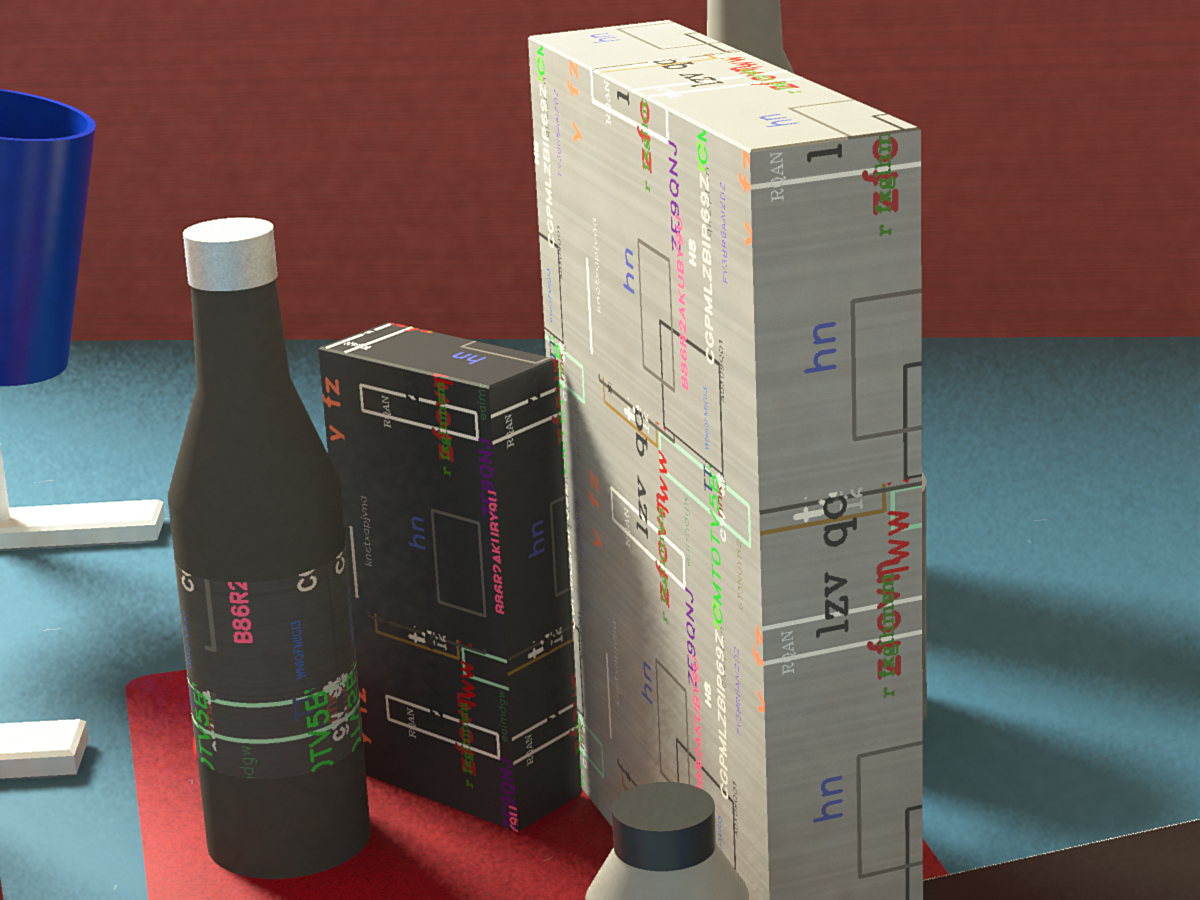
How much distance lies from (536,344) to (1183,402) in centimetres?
37.8

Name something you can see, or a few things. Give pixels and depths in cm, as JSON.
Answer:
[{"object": "box", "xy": [740, 446], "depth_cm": 73.5}]

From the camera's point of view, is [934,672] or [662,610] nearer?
[662,610]

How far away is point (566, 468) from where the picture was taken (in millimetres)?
901

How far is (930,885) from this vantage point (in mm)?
855

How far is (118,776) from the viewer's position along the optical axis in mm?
982

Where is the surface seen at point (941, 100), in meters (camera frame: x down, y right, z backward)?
(-0.196, 0.191, -1.406)

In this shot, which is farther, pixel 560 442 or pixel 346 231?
pixel 346 231

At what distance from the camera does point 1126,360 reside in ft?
4.591

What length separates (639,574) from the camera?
842mm

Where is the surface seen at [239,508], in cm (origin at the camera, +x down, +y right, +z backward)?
(2.0, -12.2, -84.9)

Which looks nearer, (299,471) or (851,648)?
(851,648)

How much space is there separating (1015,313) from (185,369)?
1.579ft

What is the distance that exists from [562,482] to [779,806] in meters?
0.180

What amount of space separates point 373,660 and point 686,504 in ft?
0.663

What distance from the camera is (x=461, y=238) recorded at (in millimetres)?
1472

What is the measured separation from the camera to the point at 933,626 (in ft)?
3.537

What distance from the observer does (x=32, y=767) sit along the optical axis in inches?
38.56
